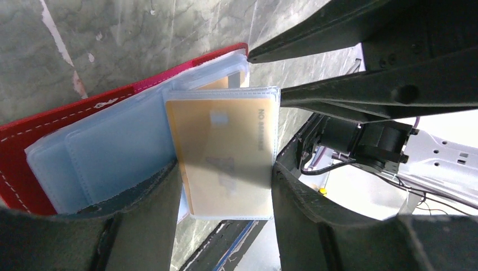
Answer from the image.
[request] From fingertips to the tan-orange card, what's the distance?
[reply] 0.8 inches.
